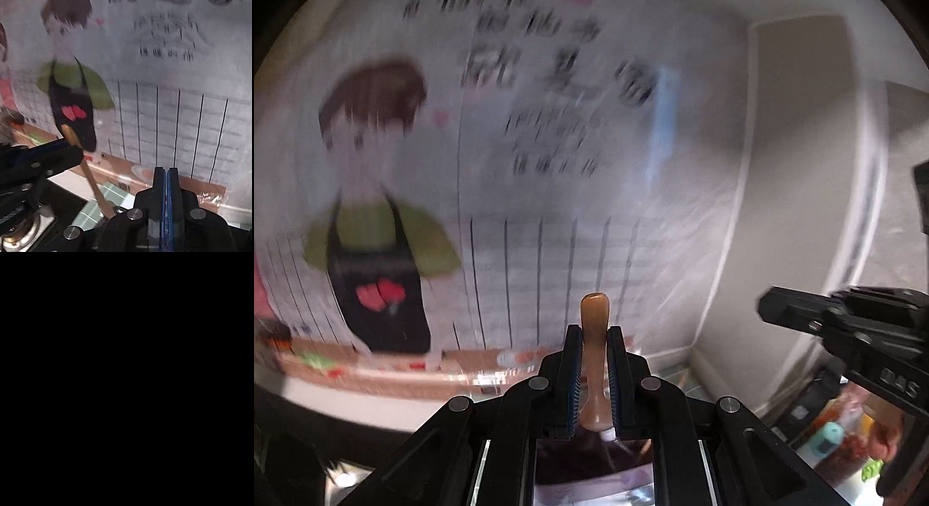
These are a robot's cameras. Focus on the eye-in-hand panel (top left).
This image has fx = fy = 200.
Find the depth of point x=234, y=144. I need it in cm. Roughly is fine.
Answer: Depth: 33 cm.
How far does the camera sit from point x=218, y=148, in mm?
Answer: Approximately 347 mm.
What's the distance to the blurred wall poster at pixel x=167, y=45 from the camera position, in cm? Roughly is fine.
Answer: Roughly 31 cm.
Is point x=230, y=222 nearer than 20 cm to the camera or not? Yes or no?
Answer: no
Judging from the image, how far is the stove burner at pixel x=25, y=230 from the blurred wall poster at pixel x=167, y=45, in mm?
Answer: Around 524 mm.
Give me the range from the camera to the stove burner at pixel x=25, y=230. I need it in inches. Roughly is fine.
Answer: About 17 in from the camera.
